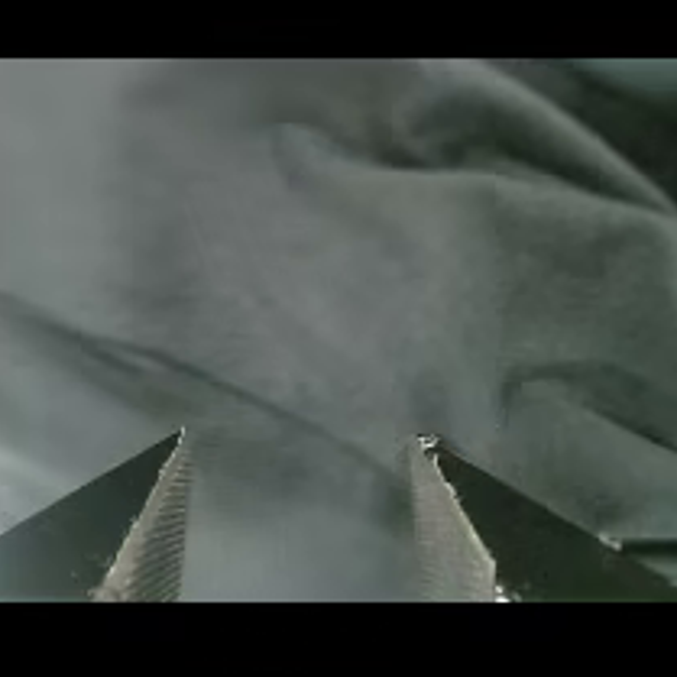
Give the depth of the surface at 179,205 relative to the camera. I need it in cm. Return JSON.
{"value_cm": 19.4}
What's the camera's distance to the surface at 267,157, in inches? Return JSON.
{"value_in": 7.7}
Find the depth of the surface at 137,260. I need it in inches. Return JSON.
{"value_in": 7.7}
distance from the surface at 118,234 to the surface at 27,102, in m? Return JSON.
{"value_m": 0.038}
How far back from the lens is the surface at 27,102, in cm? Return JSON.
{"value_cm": 18.7}
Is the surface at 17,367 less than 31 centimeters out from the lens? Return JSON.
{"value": true}
